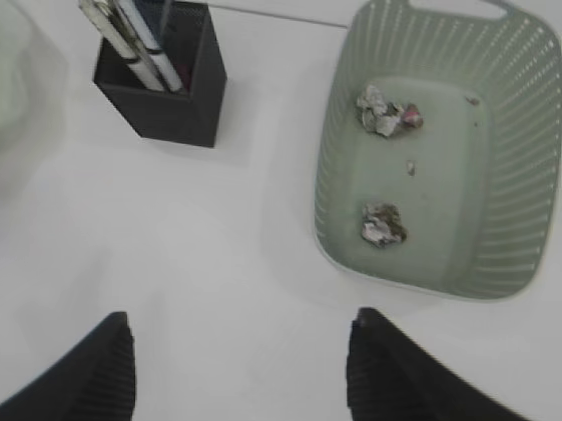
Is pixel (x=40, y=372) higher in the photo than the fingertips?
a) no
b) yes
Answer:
a
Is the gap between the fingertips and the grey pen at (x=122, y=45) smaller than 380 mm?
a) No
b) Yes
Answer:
b
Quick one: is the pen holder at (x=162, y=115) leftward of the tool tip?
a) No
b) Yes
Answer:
b
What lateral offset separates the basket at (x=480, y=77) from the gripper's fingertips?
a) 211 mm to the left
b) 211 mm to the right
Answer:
b
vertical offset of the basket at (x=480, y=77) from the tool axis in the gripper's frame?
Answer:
10 mm up
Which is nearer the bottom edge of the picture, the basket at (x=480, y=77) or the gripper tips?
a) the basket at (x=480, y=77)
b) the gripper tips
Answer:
b
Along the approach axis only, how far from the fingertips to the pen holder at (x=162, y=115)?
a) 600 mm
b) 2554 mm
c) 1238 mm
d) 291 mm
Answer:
d
